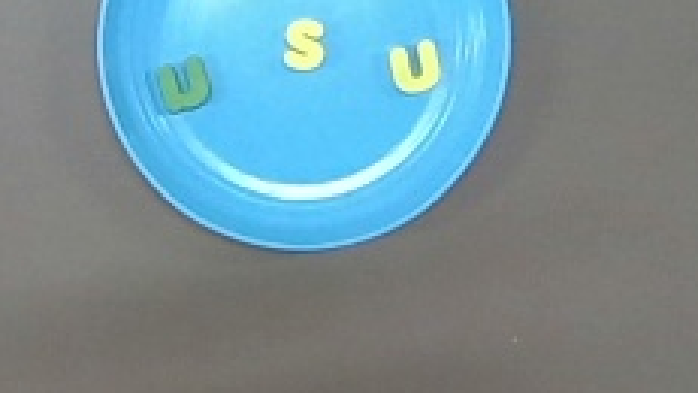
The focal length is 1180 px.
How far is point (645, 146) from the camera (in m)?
0.595
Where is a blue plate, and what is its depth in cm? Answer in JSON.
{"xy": [303, 22], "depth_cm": 57.7}
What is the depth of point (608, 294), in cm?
60.8
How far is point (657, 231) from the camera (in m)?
0.602
